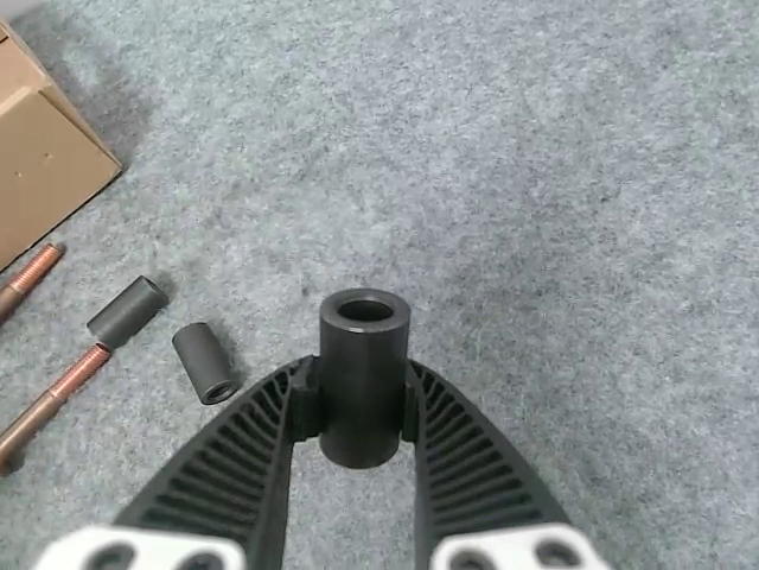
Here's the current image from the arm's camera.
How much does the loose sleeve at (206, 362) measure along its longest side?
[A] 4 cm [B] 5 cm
[A]
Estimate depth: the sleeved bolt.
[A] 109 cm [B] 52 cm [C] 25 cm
[C]
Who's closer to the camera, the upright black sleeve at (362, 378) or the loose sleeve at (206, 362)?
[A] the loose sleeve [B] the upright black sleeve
[B]
